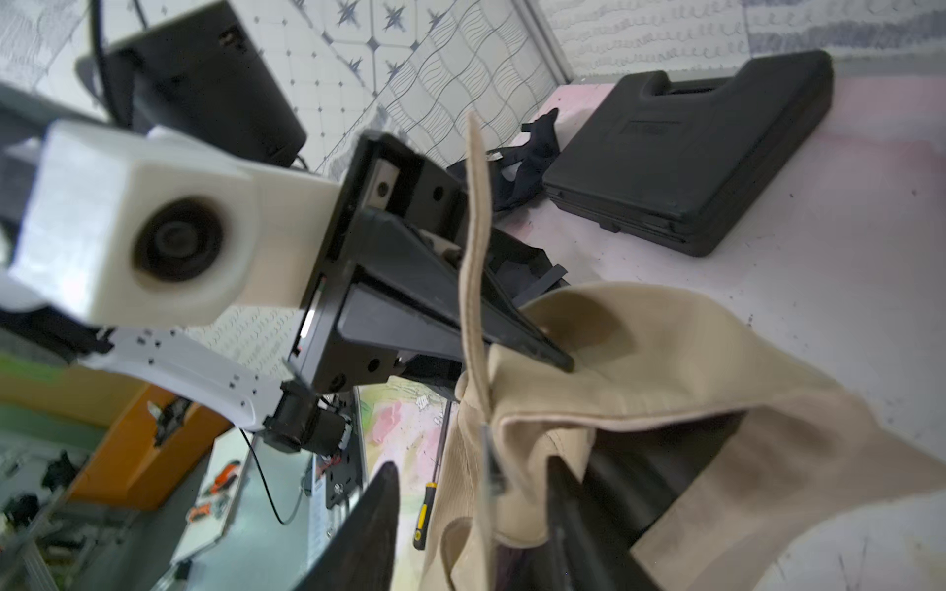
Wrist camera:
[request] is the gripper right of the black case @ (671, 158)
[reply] no
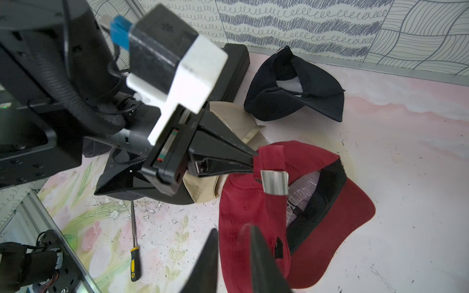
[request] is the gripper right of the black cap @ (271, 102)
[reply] no
